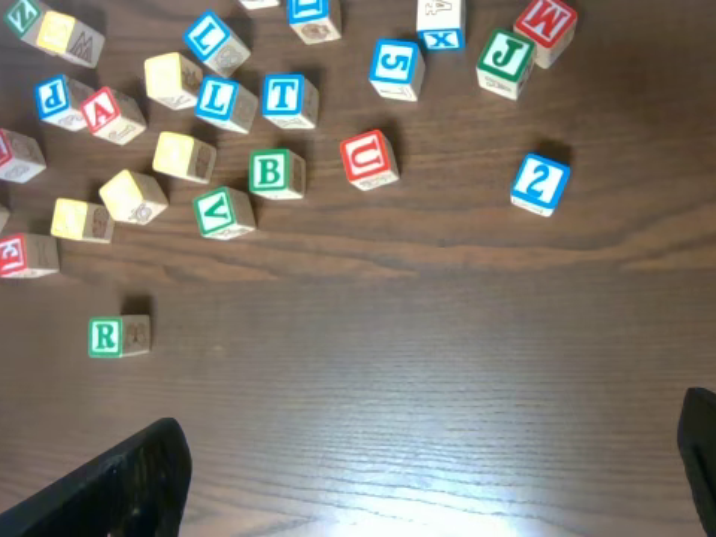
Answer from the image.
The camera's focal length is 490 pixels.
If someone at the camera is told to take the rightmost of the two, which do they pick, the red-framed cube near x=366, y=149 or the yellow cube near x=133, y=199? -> the red-framed cube
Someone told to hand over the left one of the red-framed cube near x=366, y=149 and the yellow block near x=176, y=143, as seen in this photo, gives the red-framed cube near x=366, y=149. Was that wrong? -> yes
